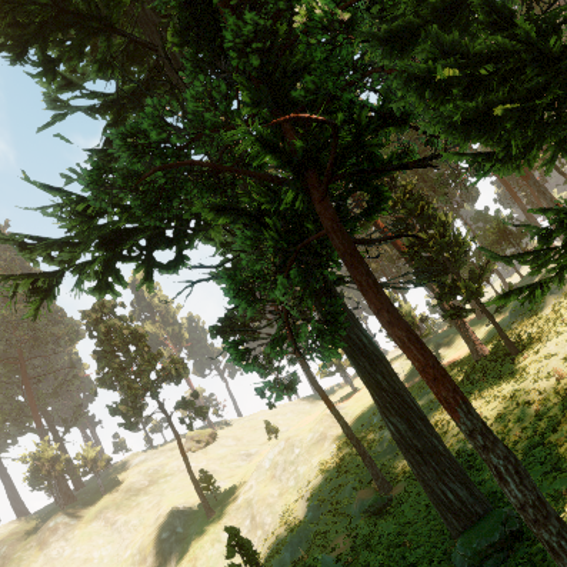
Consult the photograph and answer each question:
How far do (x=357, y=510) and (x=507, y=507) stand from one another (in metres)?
11.5

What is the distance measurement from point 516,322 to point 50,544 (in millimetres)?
55153

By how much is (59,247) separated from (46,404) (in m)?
66.2

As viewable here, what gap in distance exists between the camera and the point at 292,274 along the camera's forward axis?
40.0ft

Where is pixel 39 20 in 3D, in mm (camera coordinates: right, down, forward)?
(-10634, -11396, 23055)

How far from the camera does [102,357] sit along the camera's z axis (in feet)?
150

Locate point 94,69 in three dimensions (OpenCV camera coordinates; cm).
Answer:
(-891, -1009, 2454)

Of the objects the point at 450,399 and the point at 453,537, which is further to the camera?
the point at 453,537

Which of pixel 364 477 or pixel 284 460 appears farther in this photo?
pixel 284 460

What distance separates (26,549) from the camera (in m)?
53.1

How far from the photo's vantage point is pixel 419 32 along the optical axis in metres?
9.09

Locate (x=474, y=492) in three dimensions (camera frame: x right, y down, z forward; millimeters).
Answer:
(7547, 8227, 16489)

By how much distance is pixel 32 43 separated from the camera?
921 inches

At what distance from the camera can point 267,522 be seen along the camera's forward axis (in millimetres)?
35569

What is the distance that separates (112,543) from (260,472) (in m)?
19.9

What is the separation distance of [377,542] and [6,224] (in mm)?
80224

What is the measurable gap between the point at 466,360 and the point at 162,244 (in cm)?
2457

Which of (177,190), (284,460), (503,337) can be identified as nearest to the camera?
(177,190)

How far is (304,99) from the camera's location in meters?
12.7

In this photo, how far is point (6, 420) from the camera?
70.5 m

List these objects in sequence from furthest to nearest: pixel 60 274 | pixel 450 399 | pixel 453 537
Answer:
pixel 60 274, pixel 453 537, pixel 450 399

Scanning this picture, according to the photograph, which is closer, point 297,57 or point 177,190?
point 297,57

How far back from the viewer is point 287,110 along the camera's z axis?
550 inches
